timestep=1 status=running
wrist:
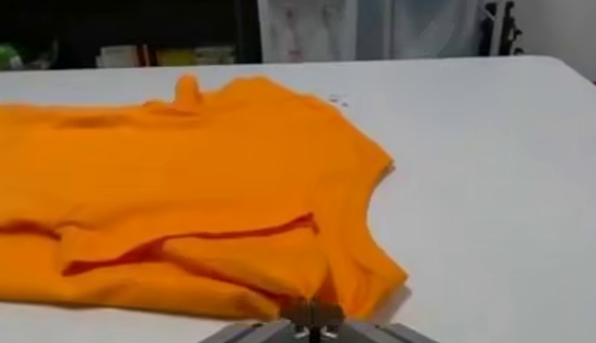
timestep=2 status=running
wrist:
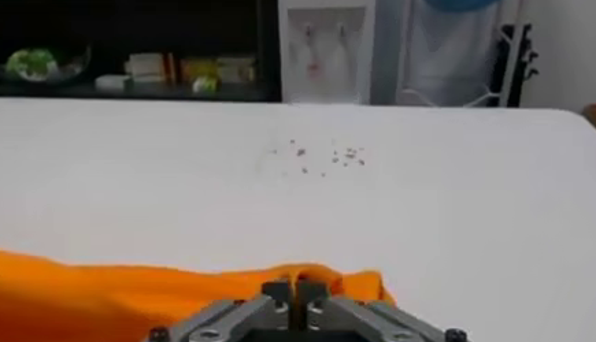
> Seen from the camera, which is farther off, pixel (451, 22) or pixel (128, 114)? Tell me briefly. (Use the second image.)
Farther: pixel (451, 22)
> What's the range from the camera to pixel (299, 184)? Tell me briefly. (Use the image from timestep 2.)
It's about 17.9 in away.
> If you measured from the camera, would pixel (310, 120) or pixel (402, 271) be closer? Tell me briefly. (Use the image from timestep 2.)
It looks like pixel (402, 271) is nearer.
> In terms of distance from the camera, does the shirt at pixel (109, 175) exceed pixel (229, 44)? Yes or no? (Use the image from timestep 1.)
no
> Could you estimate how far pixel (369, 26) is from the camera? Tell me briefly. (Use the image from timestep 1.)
I'd say 71.6 in.
